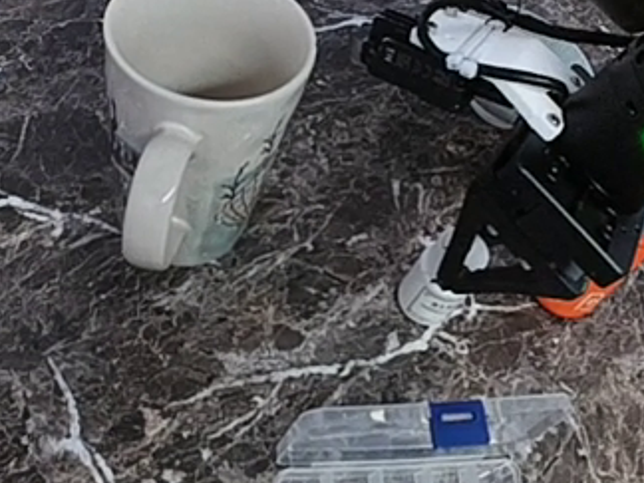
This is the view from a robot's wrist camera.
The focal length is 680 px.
Report the depth value at the spot at [54, 430].
1) 30 centimetres 2) 58 centimetres 3) 16 centimetres 4) 111 centimetres
1)
Report the depth value at the spot at [621, 82].
1) 23 centimetres 2) 12 centimetres
1)
Report the depth value at the spot at [0, 448].
1) 29 centimetres 2) 64 centimetres 3) 13 centimetres 4) 140 centimetres
1)
Report the depth value at the spot at [603, 140].
1) 6 centimetres 2) 16 centimetres 3) 24 centimetres 4) 10 centimetres
3)
Report the depth value at the spot at [438, 205].
1) 44 centimetres 2) 89 centimetres 3) 22 centimetres
1)
Report the depth value at the spot at [273, 199].
1) 81 centimetres 2) 21 centimetres 3) 41 centimetres
3)
